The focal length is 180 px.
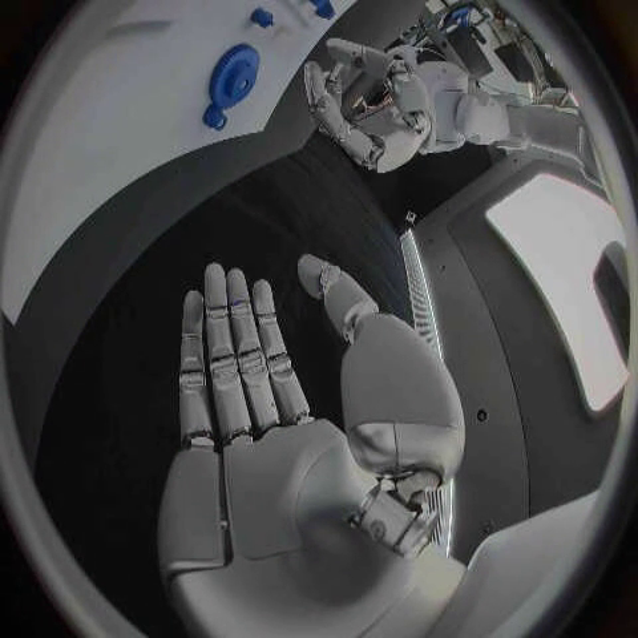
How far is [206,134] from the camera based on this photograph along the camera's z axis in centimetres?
15.2

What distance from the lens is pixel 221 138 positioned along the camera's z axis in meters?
0.183
